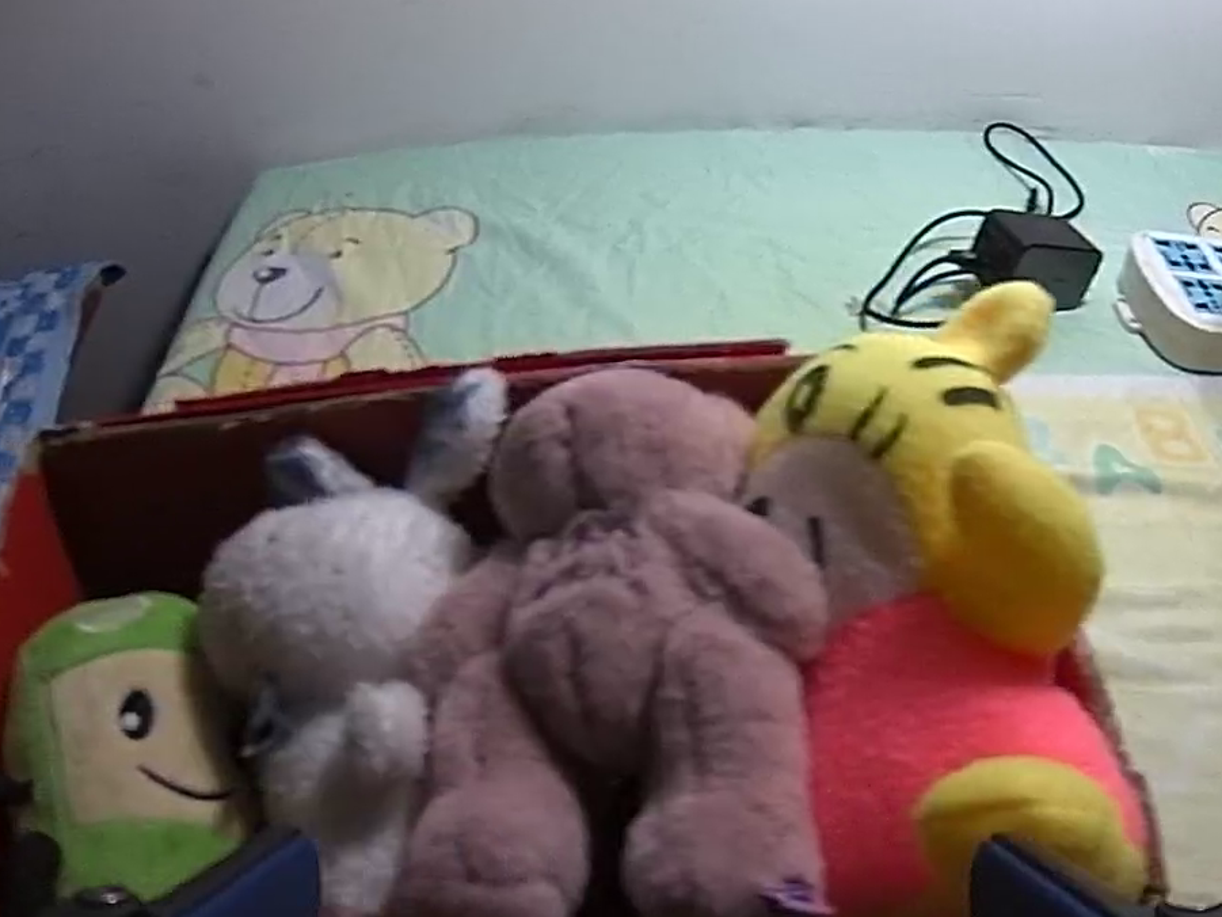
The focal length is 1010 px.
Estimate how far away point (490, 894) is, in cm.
19.0
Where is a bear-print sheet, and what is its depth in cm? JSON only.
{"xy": [625, 238], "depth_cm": 56.5}
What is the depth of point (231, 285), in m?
0.55
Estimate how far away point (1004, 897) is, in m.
0.12
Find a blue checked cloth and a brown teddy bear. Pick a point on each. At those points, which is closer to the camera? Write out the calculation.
Blue checked cloth: at (23, 324), depth ≈ 55.2 cm
Brown teddy bear: at (640, 624), depth ≈ 22.2 cm
Depths: 22.2 < 55.2
Answer: brown teddy bear
